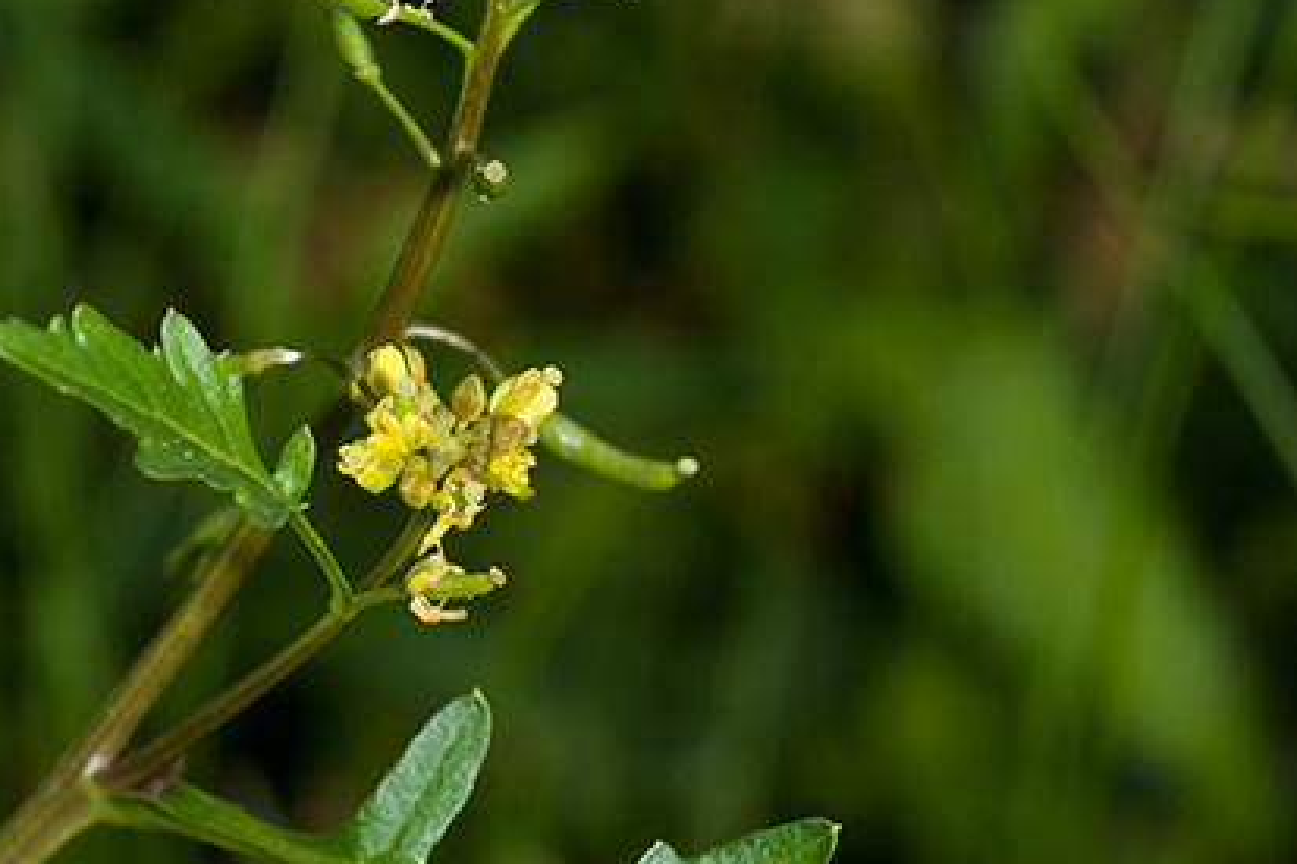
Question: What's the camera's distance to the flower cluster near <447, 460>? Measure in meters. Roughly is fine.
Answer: 0.14

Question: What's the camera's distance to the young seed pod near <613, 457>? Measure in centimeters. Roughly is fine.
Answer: 14

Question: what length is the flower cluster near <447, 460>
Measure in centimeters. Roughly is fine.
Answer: 1

